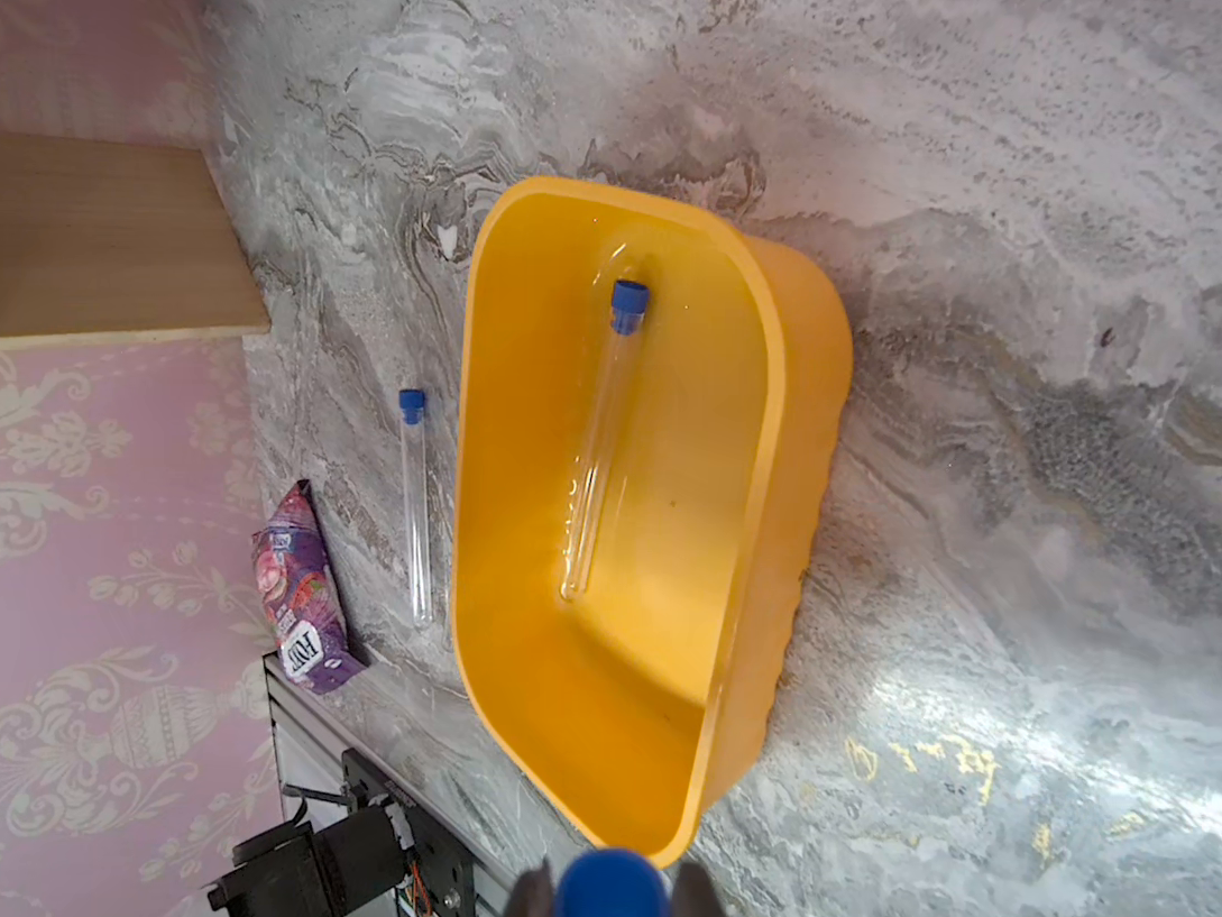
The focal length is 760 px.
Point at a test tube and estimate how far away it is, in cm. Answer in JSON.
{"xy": [626, 304], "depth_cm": 32.9}
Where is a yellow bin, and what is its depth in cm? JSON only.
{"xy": [618, 687], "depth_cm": 38.5}
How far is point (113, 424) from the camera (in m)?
0.717
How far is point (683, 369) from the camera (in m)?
0.326
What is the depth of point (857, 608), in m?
0.287
